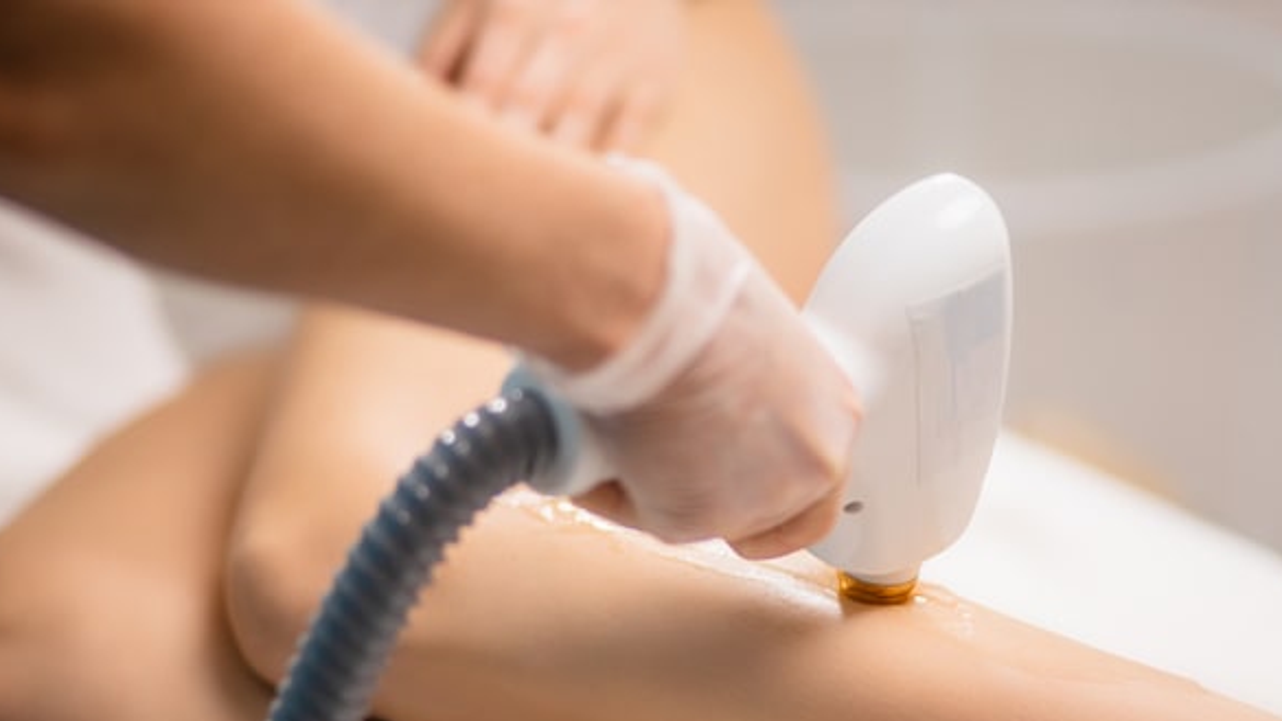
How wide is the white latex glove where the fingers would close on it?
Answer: 97 millimeters
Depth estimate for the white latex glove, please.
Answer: 1044 millimeters
